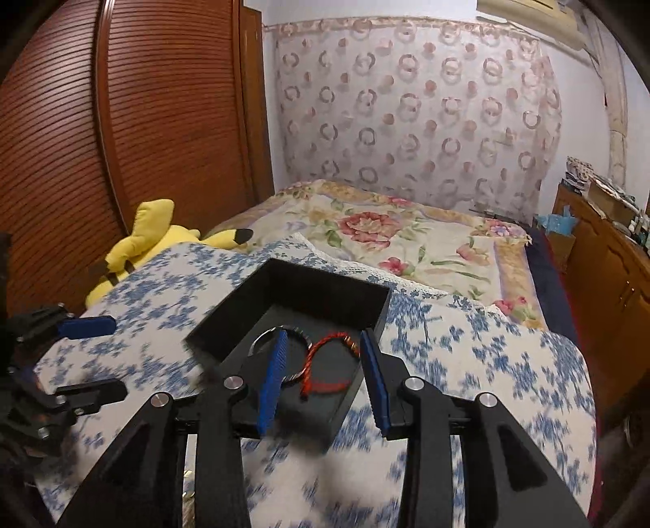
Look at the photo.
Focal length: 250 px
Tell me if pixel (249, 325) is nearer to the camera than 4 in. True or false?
false
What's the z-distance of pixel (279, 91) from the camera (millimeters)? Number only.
1722
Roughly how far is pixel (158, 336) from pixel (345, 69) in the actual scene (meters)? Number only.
2.077
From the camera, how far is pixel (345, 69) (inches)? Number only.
56.9
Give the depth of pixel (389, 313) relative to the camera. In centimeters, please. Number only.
26.4
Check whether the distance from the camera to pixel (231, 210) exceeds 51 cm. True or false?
true
